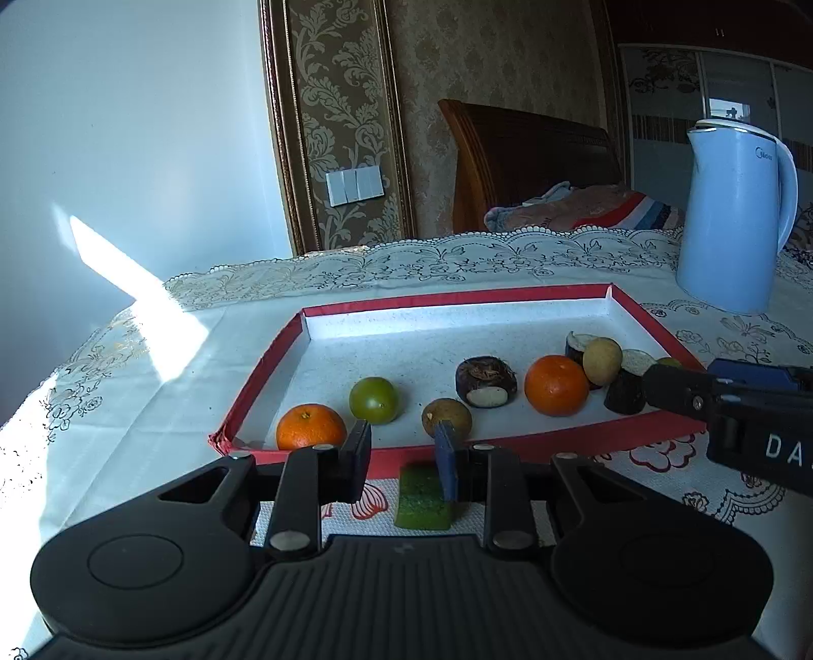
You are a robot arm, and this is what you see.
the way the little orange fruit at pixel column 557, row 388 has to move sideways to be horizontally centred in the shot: left.
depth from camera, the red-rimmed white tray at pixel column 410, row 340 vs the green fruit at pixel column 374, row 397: farther
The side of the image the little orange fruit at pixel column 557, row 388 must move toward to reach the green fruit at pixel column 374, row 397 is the left.
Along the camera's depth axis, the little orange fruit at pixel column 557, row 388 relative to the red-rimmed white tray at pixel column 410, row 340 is closer.
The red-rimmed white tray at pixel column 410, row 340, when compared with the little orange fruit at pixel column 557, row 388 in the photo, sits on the left.
